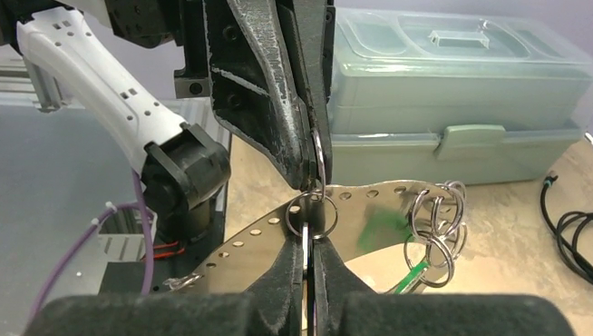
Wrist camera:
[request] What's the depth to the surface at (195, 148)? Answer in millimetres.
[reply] 425 mm
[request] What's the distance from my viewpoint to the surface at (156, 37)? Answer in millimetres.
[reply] 289 mm
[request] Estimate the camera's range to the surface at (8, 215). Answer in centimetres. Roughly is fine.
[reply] 50 cm
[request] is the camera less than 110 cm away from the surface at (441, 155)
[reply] Yes
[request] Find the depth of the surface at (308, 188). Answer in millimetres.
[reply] 135 mm
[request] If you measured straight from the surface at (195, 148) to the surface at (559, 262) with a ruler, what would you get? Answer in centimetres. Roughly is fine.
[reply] 51 cm
